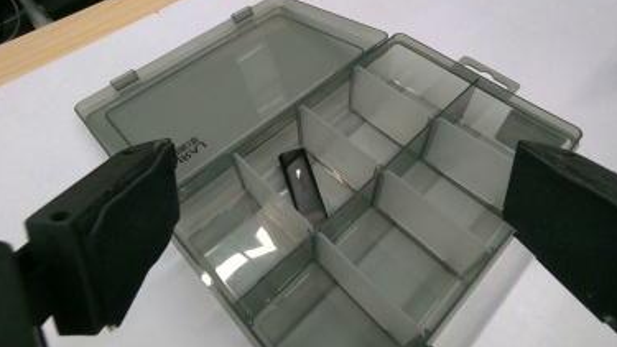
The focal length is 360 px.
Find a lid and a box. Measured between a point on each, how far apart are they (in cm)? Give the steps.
Lid: pixel (203, 96), depth ~ 27.3 cm
Box: pixel (389, 278), depth ~ 19.2 cm
Gap in the image plane ~ 16.8 cm
Depth gap = 27.3 - 19.2 = 8.1 cm
Total distance = sqrt(gap in the image plane**2 + depth gap**2) = sqrt(16.8**2 + 8.1**2) = 18.7 cm
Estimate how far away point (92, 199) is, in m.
0.06
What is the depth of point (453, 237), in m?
0.17
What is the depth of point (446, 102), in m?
0.25
